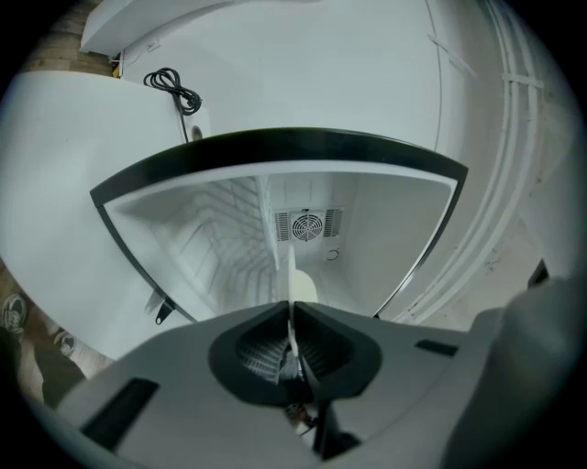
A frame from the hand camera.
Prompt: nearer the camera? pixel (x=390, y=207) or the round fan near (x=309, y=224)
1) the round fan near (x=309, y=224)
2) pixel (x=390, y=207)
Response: 2) pixel (x=390, y=207)

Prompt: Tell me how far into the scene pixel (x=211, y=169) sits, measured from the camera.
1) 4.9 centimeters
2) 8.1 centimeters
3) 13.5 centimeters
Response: 2) 8.1 centimeters

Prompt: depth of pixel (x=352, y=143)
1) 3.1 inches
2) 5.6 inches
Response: 1) 3.1 inches

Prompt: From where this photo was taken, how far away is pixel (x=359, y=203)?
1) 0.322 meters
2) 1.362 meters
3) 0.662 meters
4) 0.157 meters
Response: 1) 0.322 meters

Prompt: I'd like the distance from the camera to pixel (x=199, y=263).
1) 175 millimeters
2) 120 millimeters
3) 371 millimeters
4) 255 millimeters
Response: 4) 255 millimeters

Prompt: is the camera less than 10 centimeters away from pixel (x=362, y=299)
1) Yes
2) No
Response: 2) No

